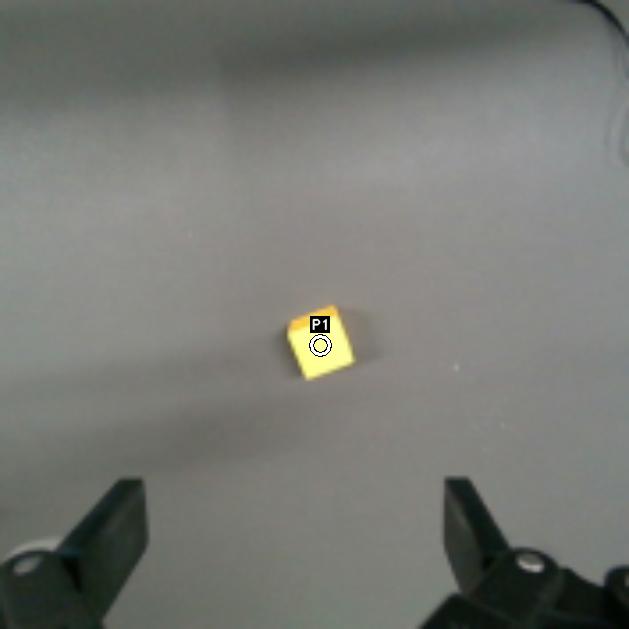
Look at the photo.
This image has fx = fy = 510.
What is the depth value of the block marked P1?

488 millimetres

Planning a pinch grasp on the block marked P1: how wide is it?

54 millimetres

